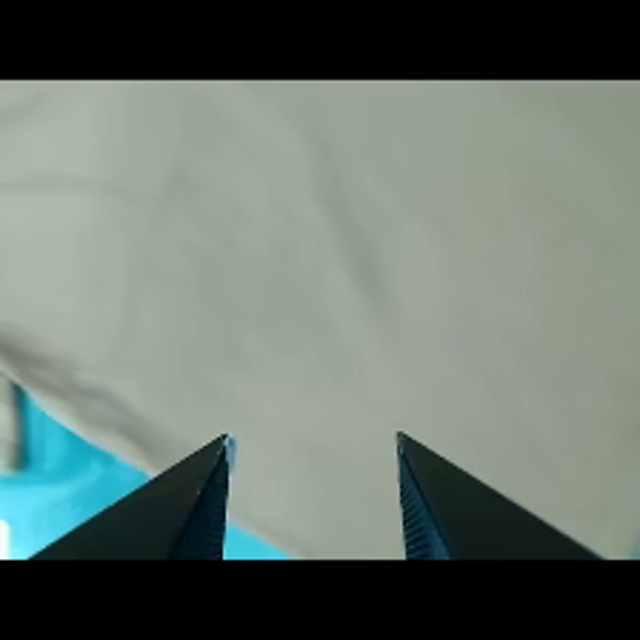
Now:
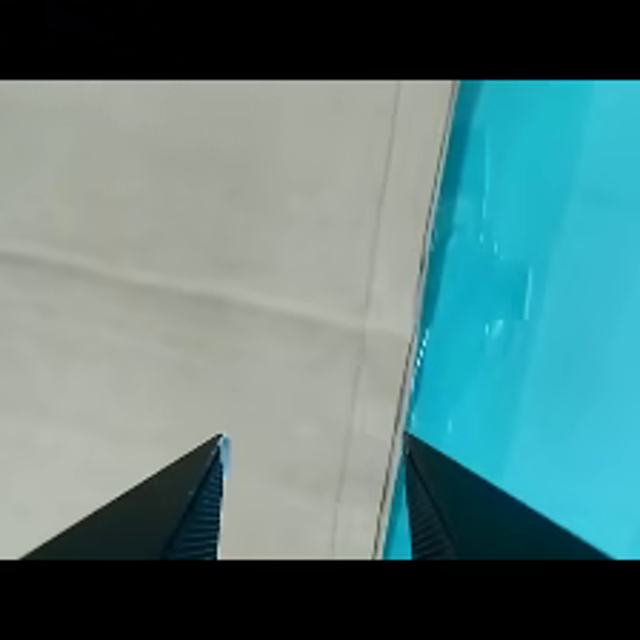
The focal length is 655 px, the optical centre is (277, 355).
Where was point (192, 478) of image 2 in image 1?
on the gripper
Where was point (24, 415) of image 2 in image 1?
[254, 357]
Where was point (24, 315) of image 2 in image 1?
[266, 261]
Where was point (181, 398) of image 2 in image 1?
[405, 349]
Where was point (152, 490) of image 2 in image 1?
on the gripper
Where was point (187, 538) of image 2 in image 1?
on the gripper
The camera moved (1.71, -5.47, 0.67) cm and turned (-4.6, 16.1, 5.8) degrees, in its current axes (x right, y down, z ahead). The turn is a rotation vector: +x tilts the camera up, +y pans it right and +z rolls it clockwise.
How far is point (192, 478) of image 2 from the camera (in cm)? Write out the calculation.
Same point in image 1: it moves with the camera, so can't triangulate
Estimated depth ≈ 13.8 cm
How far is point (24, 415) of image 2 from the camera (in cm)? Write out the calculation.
Same point in image 1: (254, 357)
Lens distortion: small
Corrected for the turn = (254, 357) rotated by (4.6, -16.1, -5.8) degrees = (60, 315)
Parallax in y = 315 - 415 = -100 px
Pixels from centre = 315 - 355 = -40 px
Depth = (focal length * move down - pixels from centre * move ahead) / parallax = (655 * (-5.47) - (-40) * 0.67) / (-100) = (-3582.85 - (-26.8)) / (-100) = -3556.05 / (-100) = 35.6 cm
